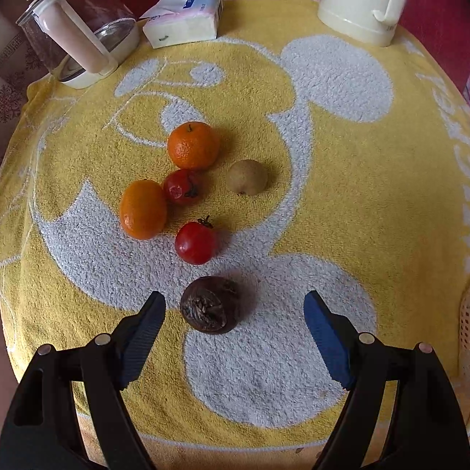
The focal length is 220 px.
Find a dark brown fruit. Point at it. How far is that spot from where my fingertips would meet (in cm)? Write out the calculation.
Where the fingertips would meet: at (234, 298), depth ~ 12.9 cm
Dark brown fruit: at (211, 306), depth ~ 13.5 cm
Ahead = object depth - fingertip depth = 13.5 - 12.9 = 0.6 cm
Right of the fingertips ~ -1.4 cm
Down from the fingertips ~ 0.7 cm
Distance = sqrt(ahead**2 + right**2 + down**2) = sqrt(0.6**2 + (-1.4)**2 + 0.7**2) = 1.7 cm
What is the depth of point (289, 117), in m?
0.171
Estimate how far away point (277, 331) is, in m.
0.149
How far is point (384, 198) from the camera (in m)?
0.151
